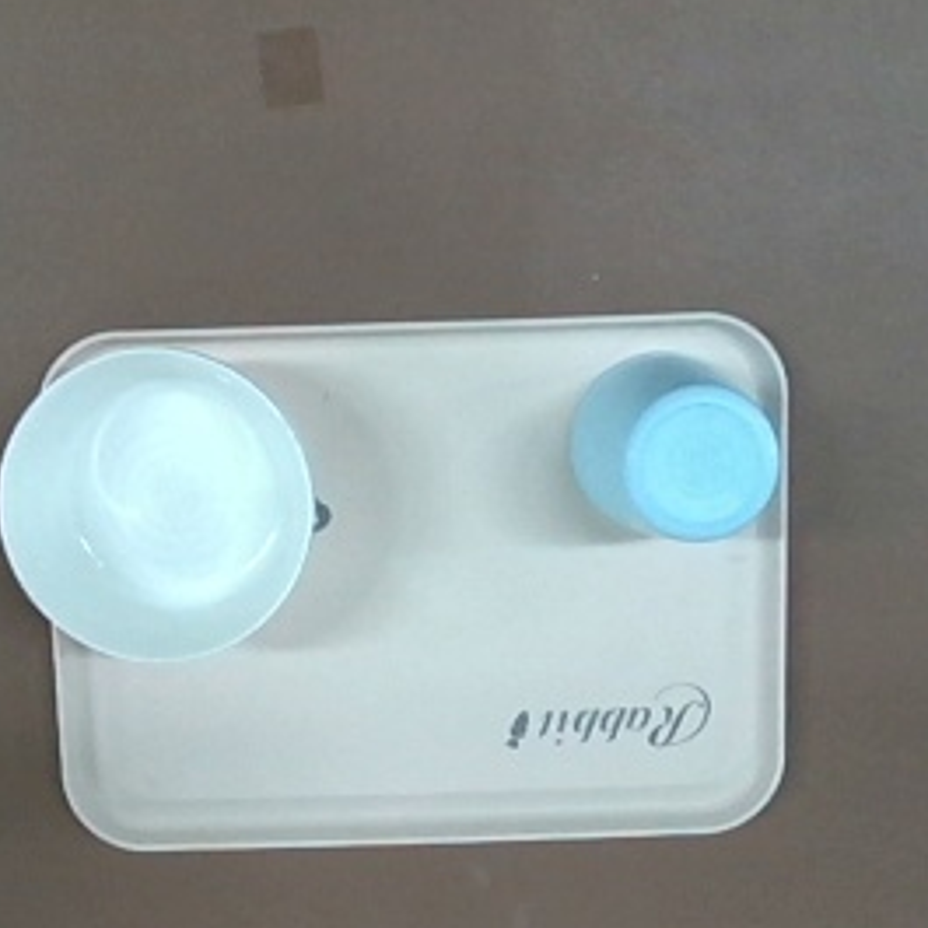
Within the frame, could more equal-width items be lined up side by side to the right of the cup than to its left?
no
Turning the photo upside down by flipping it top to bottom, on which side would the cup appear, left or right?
right
